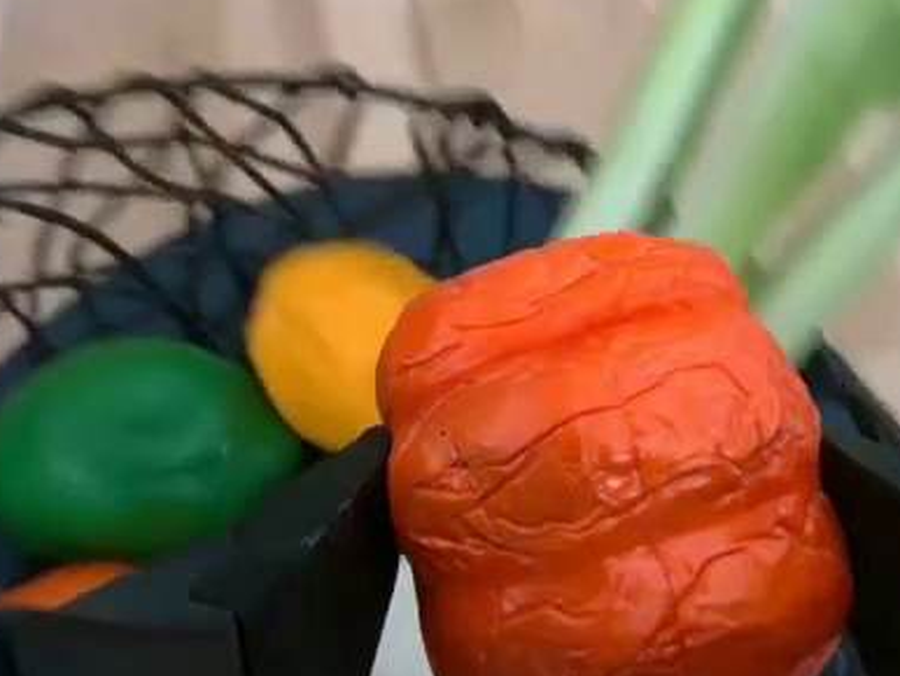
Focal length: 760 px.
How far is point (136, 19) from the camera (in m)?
0.326
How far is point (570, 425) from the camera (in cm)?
8.3
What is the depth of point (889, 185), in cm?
15.9
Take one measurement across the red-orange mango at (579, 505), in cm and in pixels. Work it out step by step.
Real size ≈ 5.2 cm
Edge pixels: (399, 542), (820, 458)
Size in the image = √((820 - 399)² + (542 - 458)²) = 429 px
